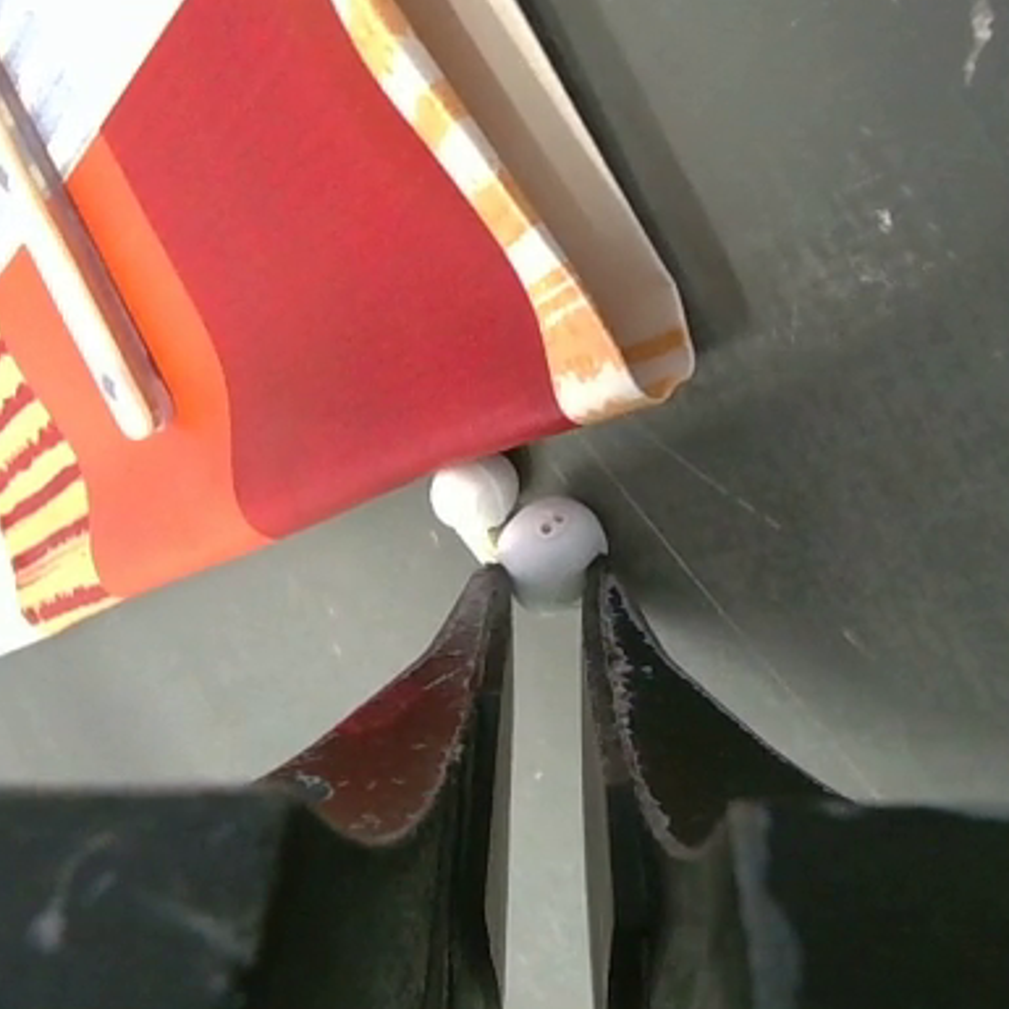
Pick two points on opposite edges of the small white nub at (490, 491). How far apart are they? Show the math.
Actual span ~ 1.3 cm
Endpoints: (452, 528), (515, 469)
Apparent span = sqrt((515 - 452)**2 + (528 - 469)**2) = 86 px
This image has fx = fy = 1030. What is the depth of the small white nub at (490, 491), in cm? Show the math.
Distance from the camera = focal length * actual span / apparent span = 1030 * 1.3 / 86 = 15.6 cm
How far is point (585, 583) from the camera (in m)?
0.138
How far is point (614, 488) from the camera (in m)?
0.144
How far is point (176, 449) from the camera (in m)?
0.214
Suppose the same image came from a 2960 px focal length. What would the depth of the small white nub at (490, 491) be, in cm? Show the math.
Distance from the camera = focal length * actual span / apparent span = 2960 * 1.3 / 86 = 44.7 cm
